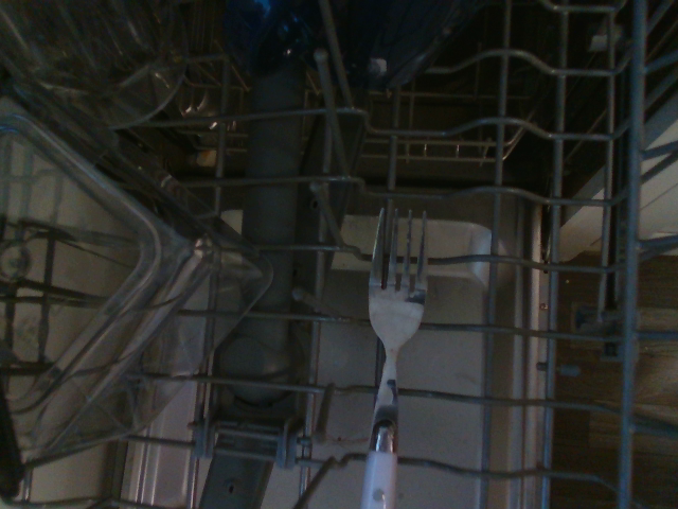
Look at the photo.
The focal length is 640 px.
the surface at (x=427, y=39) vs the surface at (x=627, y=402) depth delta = 7 centimeters
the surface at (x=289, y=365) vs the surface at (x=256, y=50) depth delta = 6 centimeters
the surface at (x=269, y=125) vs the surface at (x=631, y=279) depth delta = 11 centimeters
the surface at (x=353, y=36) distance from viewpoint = 23 centimeters
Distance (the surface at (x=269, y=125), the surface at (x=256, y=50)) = 6 centimeters
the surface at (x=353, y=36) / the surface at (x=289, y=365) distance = 13 centimeters
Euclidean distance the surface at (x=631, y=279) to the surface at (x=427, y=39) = 11 centimeters
